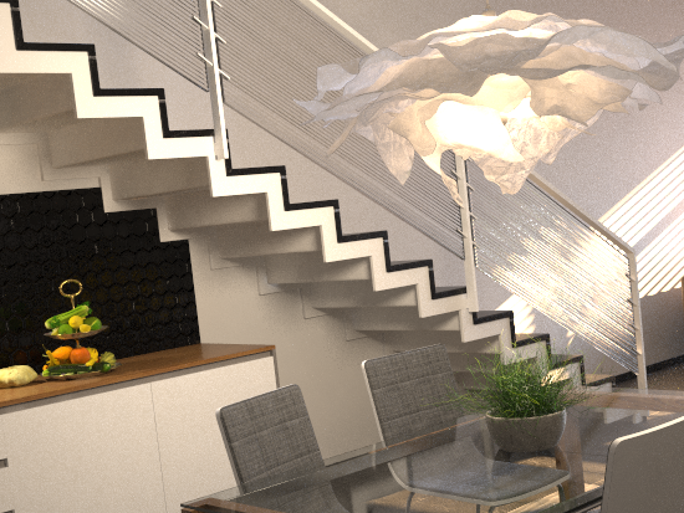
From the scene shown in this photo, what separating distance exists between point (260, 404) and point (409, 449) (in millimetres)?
495

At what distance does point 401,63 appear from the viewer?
10.6 ft

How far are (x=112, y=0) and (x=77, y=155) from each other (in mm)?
878

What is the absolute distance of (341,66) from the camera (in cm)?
297

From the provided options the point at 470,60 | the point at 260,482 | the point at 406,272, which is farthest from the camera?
the point at 406,272

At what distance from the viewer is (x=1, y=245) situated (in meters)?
4.87

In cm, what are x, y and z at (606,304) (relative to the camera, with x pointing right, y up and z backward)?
(153, -28, -638)

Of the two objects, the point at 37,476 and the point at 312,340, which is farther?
the point at 312,340

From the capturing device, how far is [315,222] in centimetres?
497

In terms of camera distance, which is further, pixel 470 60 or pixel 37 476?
pixel 37 476

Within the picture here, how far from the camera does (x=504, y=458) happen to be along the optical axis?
3.15 metres

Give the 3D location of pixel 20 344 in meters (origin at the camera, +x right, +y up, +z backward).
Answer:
(-1.44, -0.40, -4.91)

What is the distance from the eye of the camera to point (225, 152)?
4.56 m

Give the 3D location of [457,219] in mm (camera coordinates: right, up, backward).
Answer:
(575, 185, -5537)

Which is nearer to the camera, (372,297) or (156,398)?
(156,398)

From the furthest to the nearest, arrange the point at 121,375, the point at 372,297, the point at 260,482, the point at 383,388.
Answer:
1. the point at 372,297
2. the point at 121,375
3. the point at 383,388
4. the point at 260,482

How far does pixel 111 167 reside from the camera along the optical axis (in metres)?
5.23

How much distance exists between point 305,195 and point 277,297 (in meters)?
0.60

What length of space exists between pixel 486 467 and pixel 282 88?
7.46 feet

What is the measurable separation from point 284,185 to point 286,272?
3.26 feet

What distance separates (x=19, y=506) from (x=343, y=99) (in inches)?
84.7

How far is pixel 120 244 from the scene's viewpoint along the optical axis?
528 centimetres

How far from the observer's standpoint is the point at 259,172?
4.75 meters
